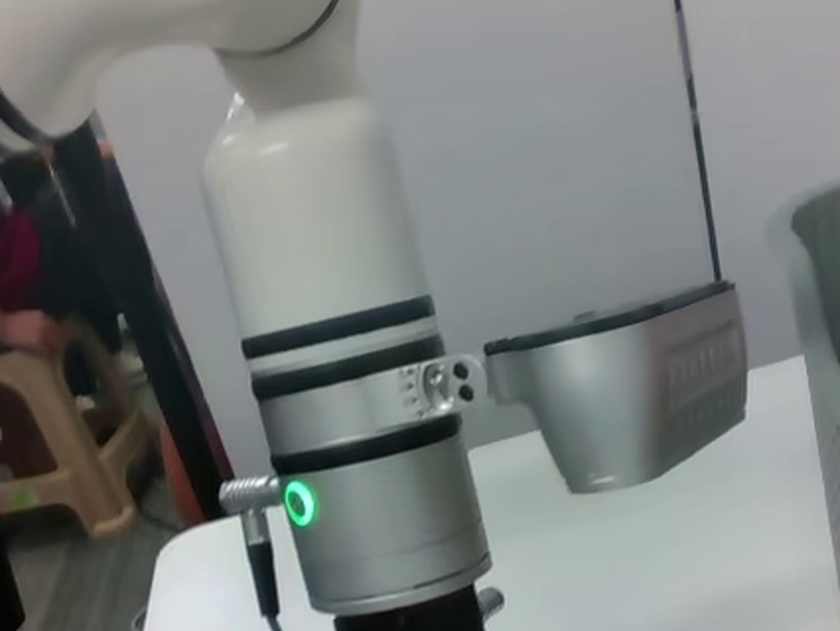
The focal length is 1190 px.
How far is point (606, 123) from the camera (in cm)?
82.2
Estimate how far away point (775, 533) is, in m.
0.622
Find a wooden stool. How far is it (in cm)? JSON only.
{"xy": [87, 480], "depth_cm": 265.0}
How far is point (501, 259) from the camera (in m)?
0.866
